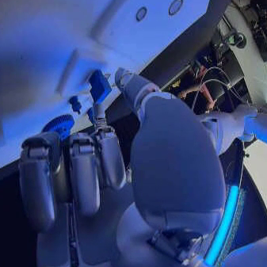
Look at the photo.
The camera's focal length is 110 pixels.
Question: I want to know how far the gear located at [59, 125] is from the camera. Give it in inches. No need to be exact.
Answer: 6 in

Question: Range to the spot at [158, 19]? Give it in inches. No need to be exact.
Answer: 4 in

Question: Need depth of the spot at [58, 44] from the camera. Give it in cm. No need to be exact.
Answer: 6 cm

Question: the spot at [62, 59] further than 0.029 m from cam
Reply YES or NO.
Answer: YES

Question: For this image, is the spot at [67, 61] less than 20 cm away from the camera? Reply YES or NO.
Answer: YES

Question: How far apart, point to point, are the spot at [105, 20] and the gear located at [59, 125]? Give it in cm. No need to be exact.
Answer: 14 cm

